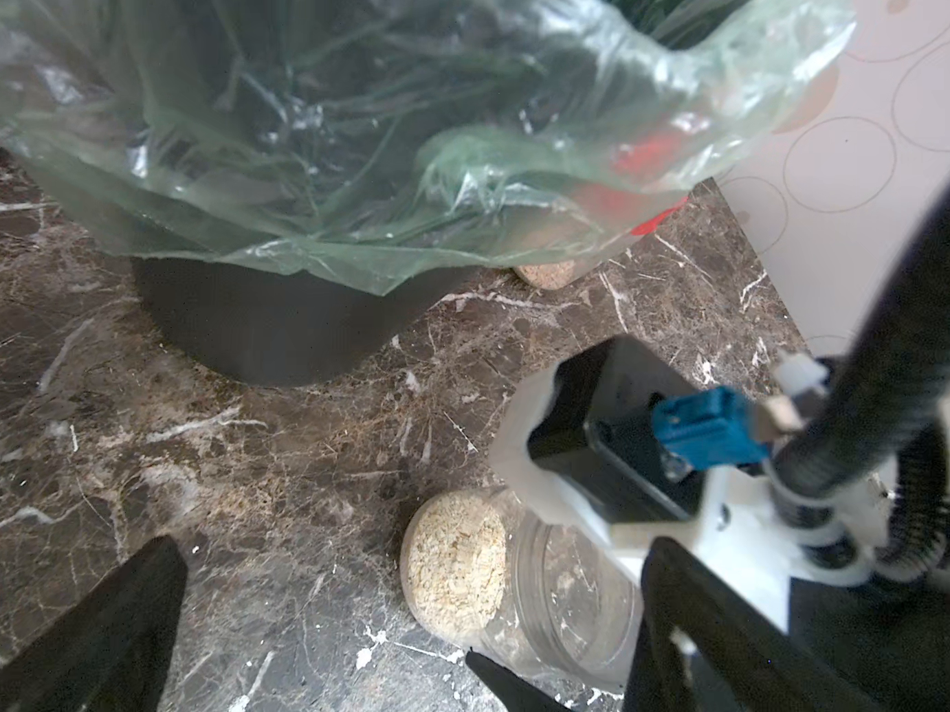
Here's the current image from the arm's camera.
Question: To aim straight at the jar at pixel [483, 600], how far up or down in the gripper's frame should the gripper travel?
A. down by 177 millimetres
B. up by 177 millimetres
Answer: A.

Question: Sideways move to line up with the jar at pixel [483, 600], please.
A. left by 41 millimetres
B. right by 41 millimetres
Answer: B.

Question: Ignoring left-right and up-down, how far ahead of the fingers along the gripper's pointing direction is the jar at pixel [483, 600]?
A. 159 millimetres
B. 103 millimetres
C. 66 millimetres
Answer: B.

